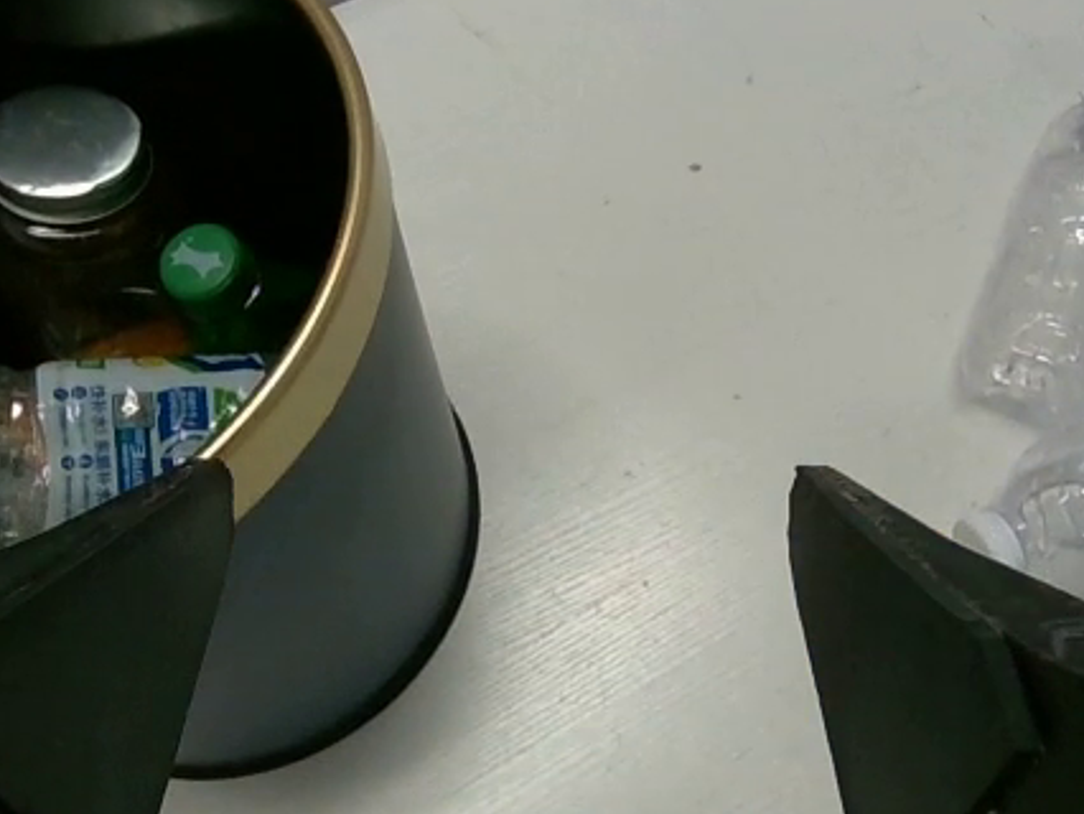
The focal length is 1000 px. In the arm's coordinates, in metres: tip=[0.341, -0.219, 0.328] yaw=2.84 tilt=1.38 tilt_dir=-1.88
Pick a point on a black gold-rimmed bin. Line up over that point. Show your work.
Black gold-rimmed bin: pixel (344, 87)
Going straight down, the gripper lands at: (521, 763)
Offset right in the image ≈ -0.045 m
Offset up in the image ≈ 0.130 m
Image right, in the arm's axes = (cos(yaw), sin(yaw)) = (cos(2.84), sin(2.84)) = (-0.955, 0.297)
Image up, in the arm's axes = (-sin(yaw), cos(yaw)) = (-0.297, -0.955)
Move = offset right * image right + offset up * image up = -0.045 * (-0.955, 0.297) + 0.130 * (-0.297, -0.955) = (0.004, -0.138) m
Goal = tip + move = (0.341, -0.219) + (0.004, -0.138) = (0.345, -0.357) m
Distance to move = sqrt(0.004^2 + (-0.138)^2) = 0.138 m
Lined up before the move (within 0.02 m)? 0.138 >= 0.02, so no
